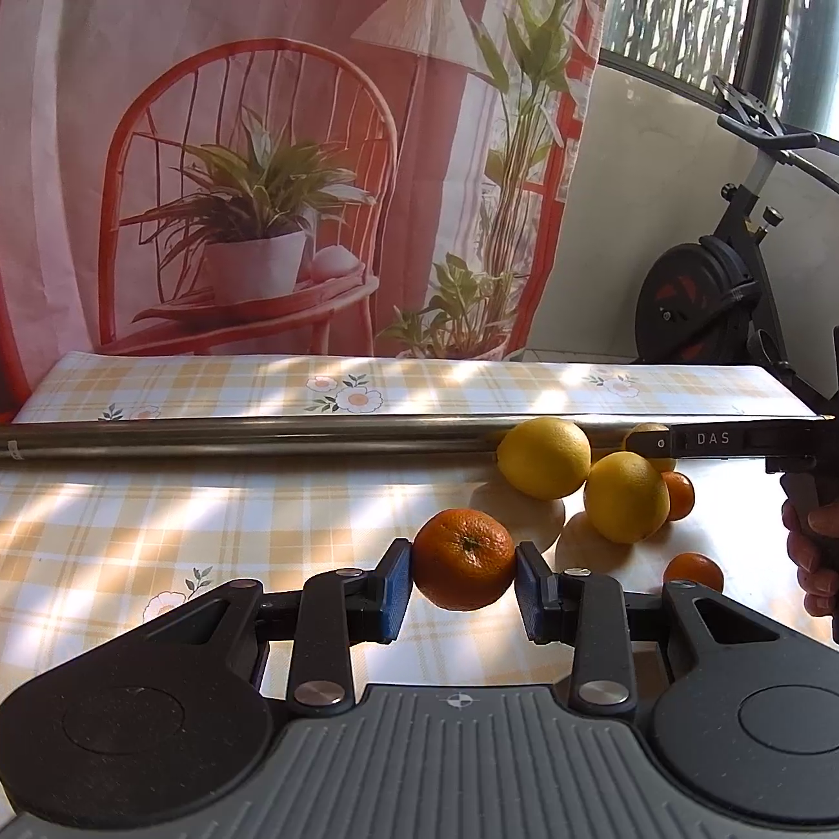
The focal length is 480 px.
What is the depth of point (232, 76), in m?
0.362
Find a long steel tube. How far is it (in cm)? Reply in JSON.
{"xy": [244, 436], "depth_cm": 29.4}
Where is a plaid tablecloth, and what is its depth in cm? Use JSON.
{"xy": [148, 517], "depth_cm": 24.9}
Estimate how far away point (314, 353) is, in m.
0.669
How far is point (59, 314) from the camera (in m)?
0.366
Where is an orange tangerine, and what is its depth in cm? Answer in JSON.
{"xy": [464, 560], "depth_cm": 13.6}
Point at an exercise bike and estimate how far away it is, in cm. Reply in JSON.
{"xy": [728, 291], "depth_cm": 106.1}
